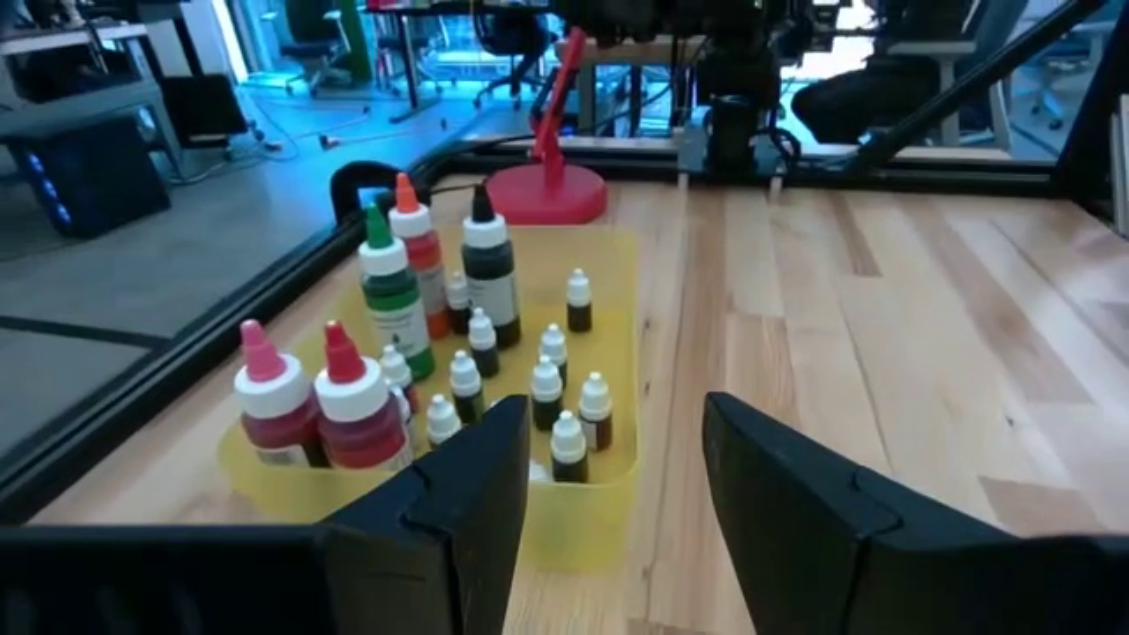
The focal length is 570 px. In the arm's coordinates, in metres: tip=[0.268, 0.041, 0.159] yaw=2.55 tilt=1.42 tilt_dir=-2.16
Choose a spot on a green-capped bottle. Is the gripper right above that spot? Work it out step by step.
Green-capped bottle: at (392, 290)
Spot straight below the gripper: below the image
Gap right in the image ≈ -0.119 m
Gap up in the image ≈ 0.226 m
Image right, in the arm's axes = (cos(yaw), sin(yaw)) = (cos(2.55), sin(2.55)) = (-0.830, 0.558)
Image up, in the arm's axes = (-sin(yaw), cos(yaw)) = (-0.558, -0.830)
Move = gap right * image right + gap up * image up = -0.119 * (-0.830, 0.558) + 0.226 * (-0.558, -0.830) = (-0.027, -0.254) m
Goal = tip + move = (0.268, 0.041) + (-0.027, -0.254) = (0.241, -0.213) m
Distance to move = sqrt((-0.027)^2 + (-0.254)^2) = 0.255 m
Lined up (within 0.02 m)? 0.255 >= 0.02, so no
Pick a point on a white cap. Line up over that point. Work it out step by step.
White cap: at (484, 233)
Spot straight below the gripper: below the image
Gap right in the image ≈ -0.067 m
Gap up in the image ≈ 0.261 m
Image right, in the arm's axes = (cos(yaw), sin(yaw)) = (cos(2.55), sin(2.55)) = (-0.830, 0.558)
Image up, in the arm's axes = (-sin(yaw), cos(yaw)) = (-0.558, -0.830)
Move = gap right * image right + gap up * image up = -0.067 * (-0.830, 0.558) + 0.261 * (-0.558, -0.830) = (-0.090, -0.254) m
Goal = tip + move = (0.268, 0.041) + (-0.090, -0.254) = (0.178, -0.213) m
Distance to move = sqrt((-0.090)^2 + (-0.254)^2) = 0.269 m
Lined up to begin with (within 0.02 m)? 0.269 >= 0.02, so no
